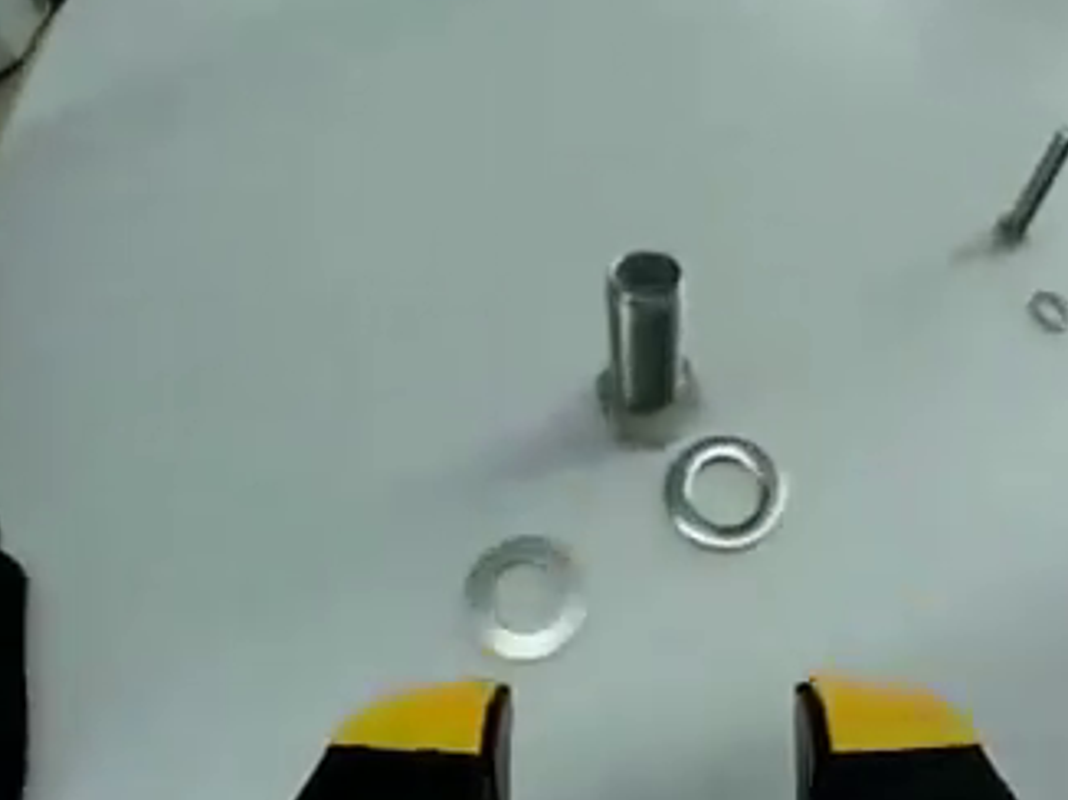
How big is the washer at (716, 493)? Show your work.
True span ≈ 3.6 cm
Endpoints: (666, 493), (784, 493)
Span in pixels = 784 − 666 = 118 px
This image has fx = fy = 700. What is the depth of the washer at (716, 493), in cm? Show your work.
Distance from the camera = focal length × true span ÷ span in pixels = 700 × 3.6 ÷ 118 = 21.4 cm
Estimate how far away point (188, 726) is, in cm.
16.5
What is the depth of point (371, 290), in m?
0.24
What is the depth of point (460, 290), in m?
0.24
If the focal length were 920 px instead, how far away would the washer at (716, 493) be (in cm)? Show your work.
Distance from the camera = focal length × true span ÷ span in pixels = 920 × 3.6 ÷ 118 = 28.1 cm
